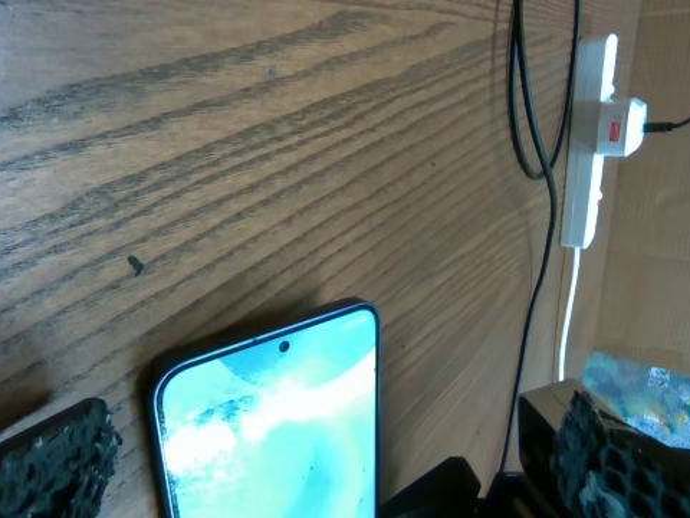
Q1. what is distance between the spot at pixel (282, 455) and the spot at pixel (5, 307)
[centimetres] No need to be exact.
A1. 9cm

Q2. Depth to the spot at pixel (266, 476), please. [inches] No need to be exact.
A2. 6in

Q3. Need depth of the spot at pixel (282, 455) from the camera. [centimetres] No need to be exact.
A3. 15cm

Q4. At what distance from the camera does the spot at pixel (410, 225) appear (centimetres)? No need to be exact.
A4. 22cm

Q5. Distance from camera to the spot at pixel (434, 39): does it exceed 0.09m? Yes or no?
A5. yes

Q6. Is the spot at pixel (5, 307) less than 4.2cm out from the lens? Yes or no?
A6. no

